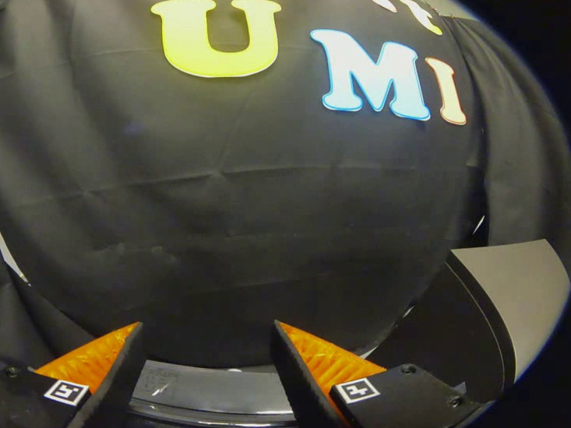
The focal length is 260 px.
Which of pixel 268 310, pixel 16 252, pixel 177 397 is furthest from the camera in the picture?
pixel 268 310

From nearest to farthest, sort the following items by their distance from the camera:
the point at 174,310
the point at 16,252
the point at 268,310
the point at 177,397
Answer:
1. the point at 177,397
2. the point at 16,252
3. the point at 174,310
4. the point at 268,310

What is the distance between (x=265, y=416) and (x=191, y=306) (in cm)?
54.5

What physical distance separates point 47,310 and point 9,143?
0.517m

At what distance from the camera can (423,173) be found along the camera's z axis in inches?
29.44

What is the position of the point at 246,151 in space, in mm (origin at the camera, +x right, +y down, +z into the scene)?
(-88, -176, 601)

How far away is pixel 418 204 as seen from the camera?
79.0 cm

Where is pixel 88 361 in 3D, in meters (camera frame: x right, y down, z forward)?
(-0.080, 0.075, 0.067)

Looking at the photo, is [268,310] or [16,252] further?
[268,310]

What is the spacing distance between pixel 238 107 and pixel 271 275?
540 millimetres

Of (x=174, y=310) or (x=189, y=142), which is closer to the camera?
(x=189, y=142)

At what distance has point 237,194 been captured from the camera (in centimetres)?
63.2

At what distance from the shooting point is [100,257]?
510 millimetres

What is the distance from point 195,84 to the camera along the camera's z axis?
501 millimetres

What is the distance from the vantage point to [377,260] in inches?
33.18

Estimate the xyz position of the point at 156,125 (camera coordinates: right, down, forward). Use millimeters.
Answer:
(-277, -239, 495)

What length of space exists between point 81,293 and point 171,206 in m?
0.387

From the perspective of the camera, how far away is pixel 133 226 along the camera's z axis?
1.776ft

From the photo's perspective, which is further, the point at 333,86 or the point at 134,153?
the point at 333,86

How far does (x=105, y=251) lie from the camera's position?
51.5 centimetres

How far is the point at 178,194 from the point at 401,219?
689 millimetres

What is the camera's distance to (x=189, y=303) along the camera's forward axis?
68.3 centimetres

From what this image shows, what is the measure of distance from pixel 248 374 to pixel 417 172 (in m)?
0.772
